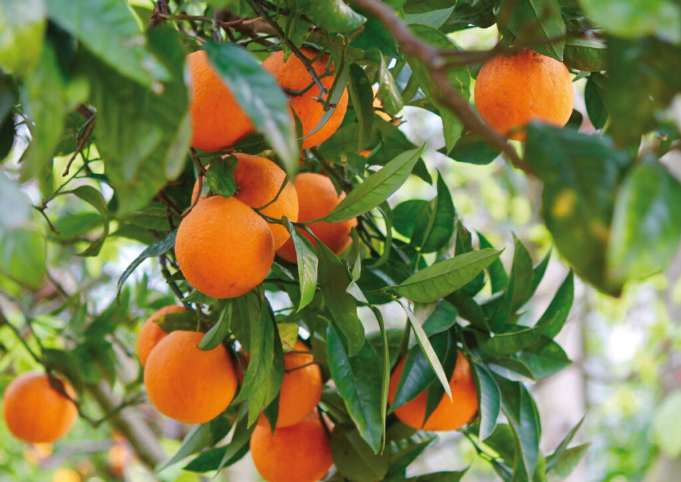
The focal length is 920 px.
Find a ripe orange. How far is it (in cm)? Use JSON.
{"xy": [263, 191], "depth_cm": 69.5}
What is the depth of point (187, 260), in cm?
65.7
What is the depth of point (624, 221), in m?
0.420
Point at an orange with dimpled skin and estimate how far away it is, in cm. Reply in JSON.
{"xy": [523, 92], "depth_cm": 70.3}
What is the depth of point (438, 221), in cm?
86.2
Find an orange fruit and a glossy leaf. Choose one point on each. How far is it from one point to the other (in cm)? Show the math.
Orange fruit: at (224, 248), depth: about 64.5 cm
Glossy leaf: at (258, 98), depth: about 47.1 cm
Offset across the image: about 8.7 cm
Depth offset = 64.5 - 47.1 = 17.4 cm
Total distance = sqrt(offset across the image^2 + depth offset^2) = sqrt(8.7^2 + 17.4^2) = 19.5 cm
